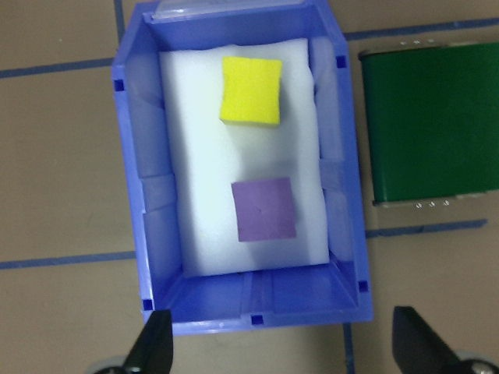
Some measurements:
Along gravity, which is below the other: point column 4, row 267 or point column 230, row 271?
Point column 4, row 267
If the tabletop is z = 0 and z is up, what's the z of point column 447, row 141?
7.1 cm
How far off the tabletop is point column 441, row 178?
7.1 cm
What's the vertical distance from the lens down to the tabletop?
44.9 cm
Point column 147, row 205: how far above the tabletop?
13.1 cm
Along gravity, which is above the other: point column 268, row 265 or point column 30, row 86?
Point column 268, row 265
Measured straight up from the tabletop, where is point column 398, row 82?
7.0 cm
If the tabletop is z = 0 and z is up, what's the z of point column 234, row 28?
5.2 cm
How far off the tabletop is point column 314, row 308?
13.3 cm
